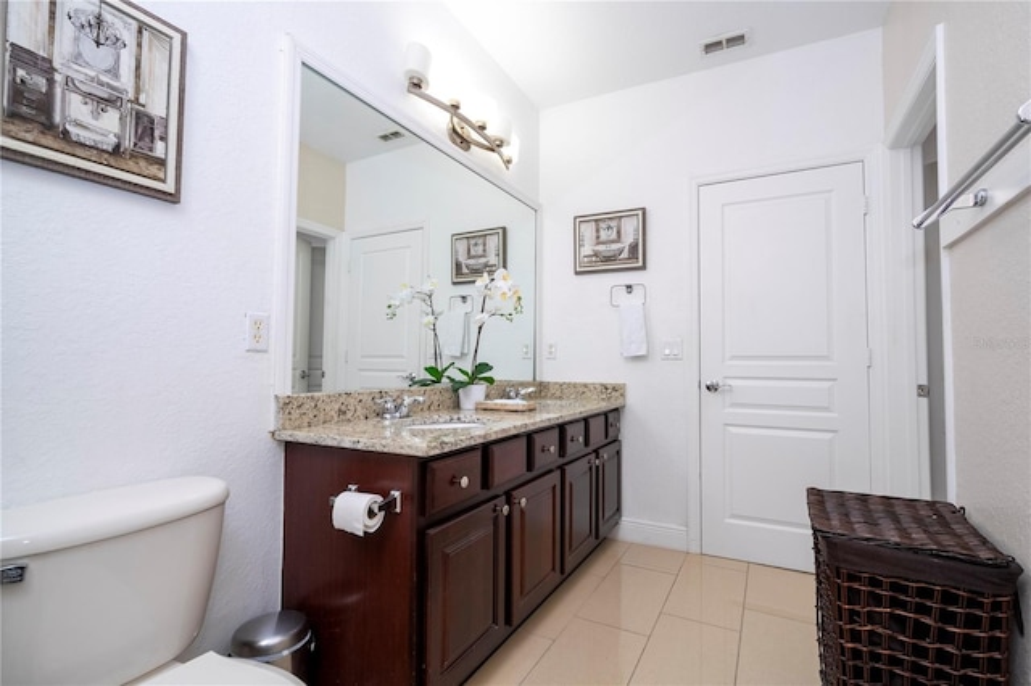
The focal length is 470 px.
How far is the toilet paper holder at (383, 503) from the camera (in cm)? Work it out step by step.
Endpoints: (329, 497), (401, 503)
True size ~ 18.7 cm
Size in the image = sqrt((401 - 329)**2 + (503 - 497)**2) = 72 px
Distance = focal length * true size / size in the image = 470 * 18.7 / 72 = 122.1 cm
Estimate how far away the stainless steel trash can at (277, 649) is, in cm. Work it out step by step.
Endpoints: (231, 635), (311, 664)
True size ~ 21.5 cm
Size in the image = sqrt((311 - 231)**2 + (664 - 635)**2) = 85 px
Distance = focal length * true size / size in the image = 470 * 21.5 / 85 = 118.9 cm
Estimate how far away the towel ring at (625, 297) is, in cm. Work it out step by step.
Endpoints: (609, 297), (646, 294)
True size ~ 22.1 cm
Size in the image = sqrt((646 - 609)**2 + (297 - 294)**2) = 37 px
Distance = focal length * true size / size in the image = 470 * 22.1 / 37 = 280.7 cm
